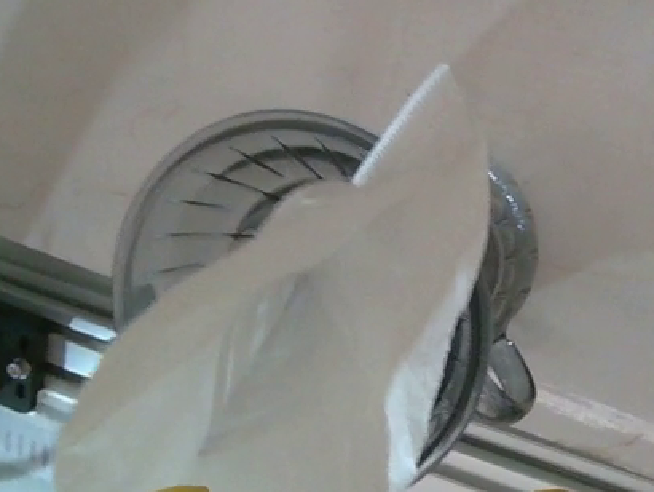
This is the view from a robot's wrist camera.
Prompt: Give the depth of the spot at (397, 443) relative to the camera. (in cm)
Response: 12.0

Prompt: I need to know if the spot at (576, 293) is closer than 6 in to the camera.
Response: No

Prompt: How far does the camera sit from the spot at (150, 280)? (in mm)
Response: 182

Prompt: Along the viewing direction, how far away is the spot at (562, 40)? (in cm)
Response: 28.6

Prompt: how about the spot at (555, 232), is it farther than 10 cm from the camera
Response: Yes

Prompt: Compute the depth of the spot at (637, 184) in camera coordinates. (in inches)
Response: 11.1

